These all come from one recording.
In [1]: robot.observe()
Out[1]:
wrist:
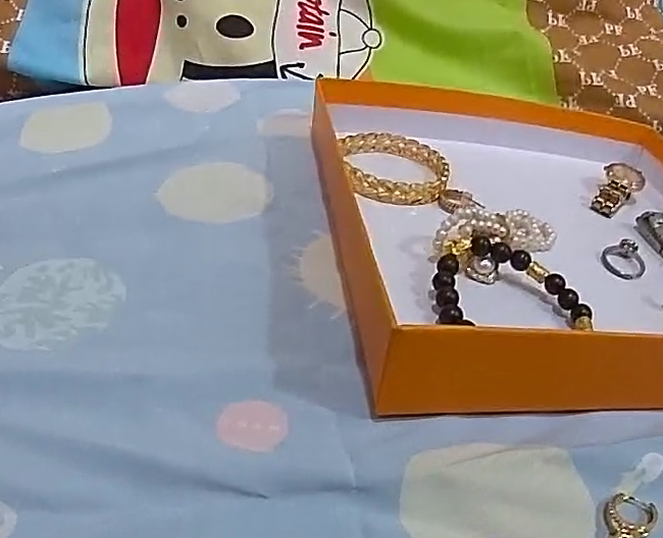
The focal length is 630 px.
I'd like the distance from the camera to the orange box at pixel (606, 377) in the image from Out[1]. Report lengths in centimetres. 17.2 centimeters.
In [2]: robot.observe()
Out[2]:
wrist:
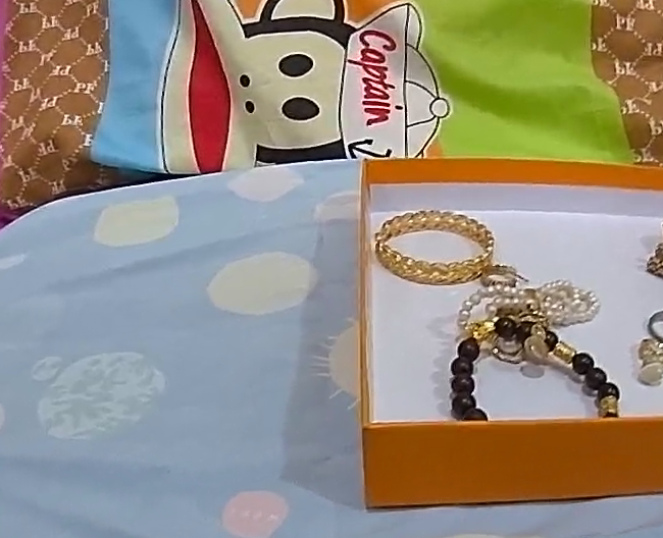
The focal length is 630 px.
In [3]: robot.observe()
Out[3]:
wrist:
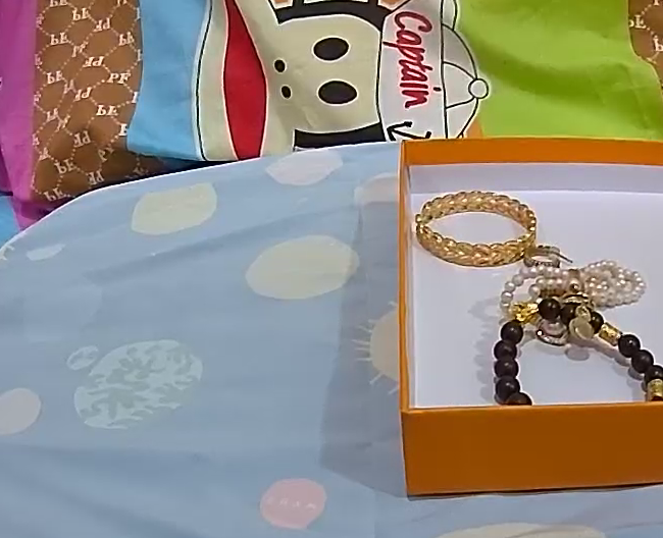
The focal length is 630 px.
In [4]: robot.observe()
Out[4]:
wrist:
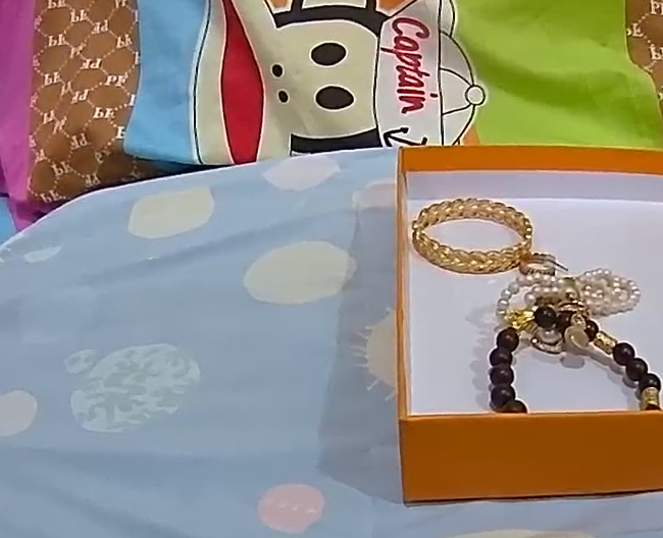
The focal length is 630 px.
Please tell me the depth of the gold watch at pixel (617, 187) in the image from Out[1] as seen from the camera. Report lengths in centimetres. 31.1 centimeters.
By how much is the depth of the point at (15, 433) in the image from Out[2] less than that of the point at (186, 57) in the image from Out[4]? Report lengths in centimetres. 26.1 centimeters.
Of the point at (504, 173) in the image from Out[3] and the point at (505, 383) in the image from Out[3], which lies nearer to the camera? The point at (505, 383) in the image from Out[3].
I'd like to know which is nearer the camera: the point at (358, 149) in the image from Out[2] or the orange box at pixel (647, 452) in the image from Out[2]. The orange box at pixel (647, 452) in the image from Out[2].
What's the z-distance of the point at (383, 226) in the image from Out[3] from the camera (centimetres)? 30.6 centimeters.
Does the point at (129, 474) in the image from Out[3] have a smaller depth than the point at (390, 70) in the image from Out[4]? Yes.
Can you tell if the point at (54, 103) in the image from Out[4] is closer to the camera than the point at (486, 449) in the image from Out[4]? No.
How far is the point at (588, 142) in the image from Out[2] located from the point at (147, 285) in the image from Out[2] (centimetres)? 33.7 centimeters.
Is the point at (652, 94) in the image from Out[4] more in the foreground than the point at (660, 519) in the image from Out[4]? No.
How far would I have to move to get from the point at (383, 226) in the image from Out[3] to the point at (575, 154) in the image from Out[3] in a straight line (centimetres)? 11.3 centimeters.
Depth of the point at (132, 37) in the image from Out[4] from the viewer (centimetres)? 49.2 centimeters.
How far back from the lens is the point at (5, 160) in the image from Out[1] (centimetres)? 28.5 centimeters.
